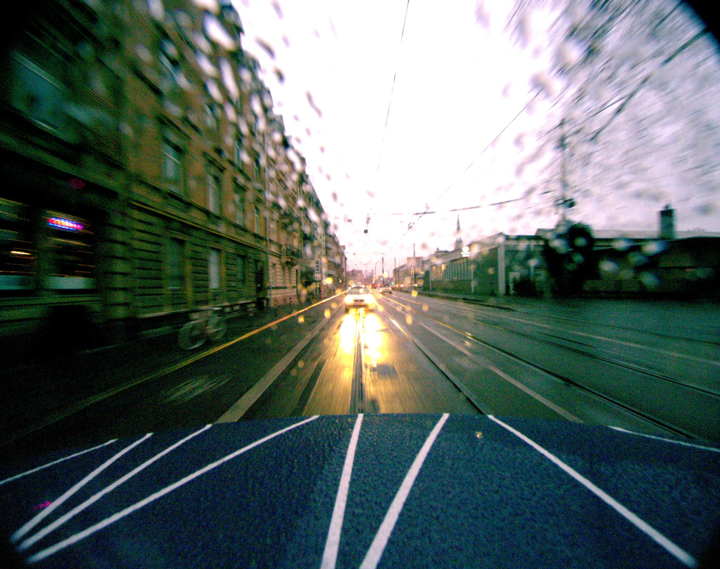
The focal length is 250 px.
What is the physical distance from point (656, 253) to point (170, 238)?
26.5 m

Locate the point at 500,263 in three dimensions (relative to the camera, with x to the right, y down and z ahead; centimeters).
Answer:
(1307, -226, 2369)

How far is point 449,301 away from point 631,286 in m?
11.8

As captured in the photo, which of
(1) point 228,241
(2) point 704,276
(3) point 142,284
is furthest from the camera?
(2) point 704,276

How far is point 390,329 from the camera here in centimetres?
917

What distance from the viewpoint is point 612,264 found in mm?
18277

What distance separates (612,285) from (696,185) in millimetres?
14294

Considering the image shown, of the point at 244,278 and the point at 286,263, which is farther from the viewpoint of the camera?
the point at 286,263

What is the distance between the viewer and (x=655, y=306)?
1211cm

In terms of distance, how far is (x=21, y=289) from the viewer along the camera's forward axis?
5.38 m

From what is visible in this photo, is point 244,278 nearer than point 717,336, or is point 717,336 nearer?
point 717,336

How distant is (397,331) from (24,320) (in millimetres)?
8970

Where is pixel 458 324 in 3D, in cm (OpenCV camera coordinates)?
(370, 140, 961)

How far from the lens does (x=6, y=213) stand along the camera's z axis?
722 centimetres

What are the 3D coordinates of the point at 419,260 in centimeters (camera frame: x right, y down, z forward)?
(1183, -550, 5146)

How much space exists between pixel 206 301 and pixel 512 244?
25.0 meters

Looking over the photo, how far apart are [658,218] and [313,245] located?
1273 inches

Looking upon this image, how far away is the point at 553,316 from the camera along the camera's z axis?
1069 centimetres

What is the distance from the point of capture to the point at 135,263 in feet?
25.2

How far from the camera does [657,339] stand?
6538 millimetres

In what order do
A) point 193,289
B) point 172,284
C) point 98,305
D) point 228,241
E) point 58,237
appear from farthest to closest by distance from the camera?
point 228,241 > point 193,289 > point 172,284 > point 98,305 > point 58,237

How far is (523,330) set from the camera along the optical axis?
8.04 meters

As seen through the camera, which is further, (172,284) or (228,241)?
(228,241)
